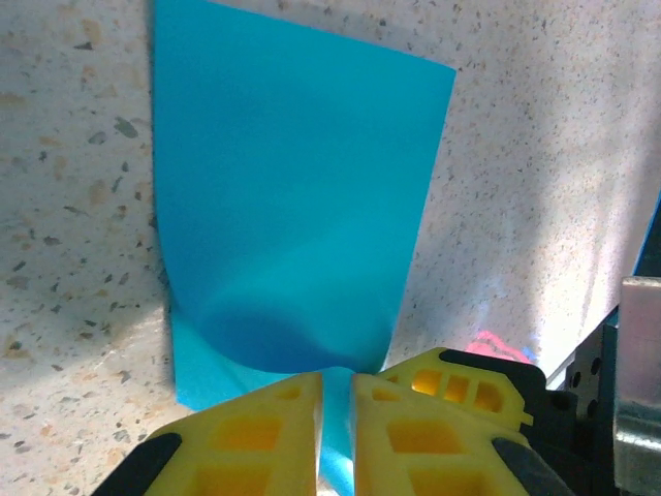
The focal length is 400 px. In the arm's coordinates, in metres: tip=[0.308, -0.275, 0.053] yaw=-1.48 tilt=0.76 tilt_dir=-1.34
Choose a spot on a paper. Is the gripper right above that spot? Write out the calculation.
Paper: pixel (300, 186)
Going straight down, the gripper lands at: (248, 327)
Offset right in the image: about 0.021 m
Offset up in the image: about 0.039 m
Image right, in the arm's axes = (cos(yaw), sin(yaw)) = (cos(-1.48), sin(-1.48)) = (0.091, -0.996)
Image up, in the arm's axes = (-sin(yaw), cos(yaw)) = (0.996, 0.091)
Move = offset right * image right + offset up * image up = 0.021 * (0.091, -0.996) + 0.039 * (0.996, 0.091) = (0.041, -0.017) m
New position = tip + move = (0.308, -0.275) + (0.041, -0.017) = (0.349, -0.292) m
Length of the move = sqrt(0.041^2 + (-0.017)^2) = 0.044 m
Lined up (within 0.02 m)? 0.044 >= 0.02, so no
